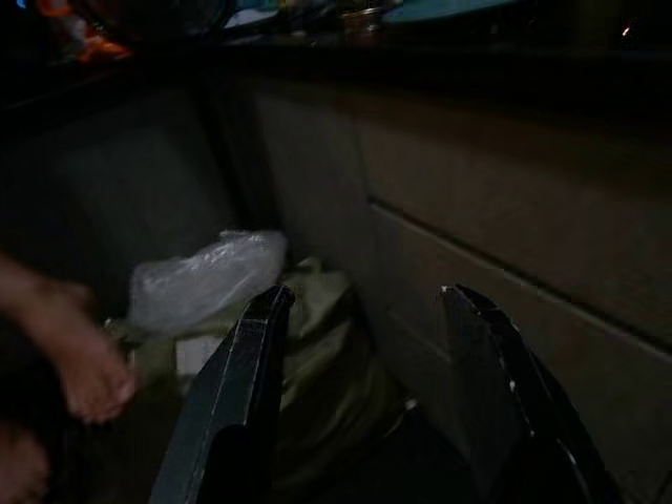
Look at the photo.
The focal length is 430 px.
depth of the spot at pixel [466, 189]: 47.0 cm
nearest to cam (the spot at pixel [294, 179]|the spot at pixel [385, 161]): The spot at pixel [385, 161]
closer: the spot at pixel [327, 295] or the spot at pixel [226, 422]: The spot at pixel [226, 422]
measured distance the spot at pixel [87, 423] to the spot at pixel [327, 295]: 44.6 cm
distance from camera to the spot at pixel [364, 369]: 86.6 cm
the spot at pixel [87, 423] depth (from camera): 48.0 cm
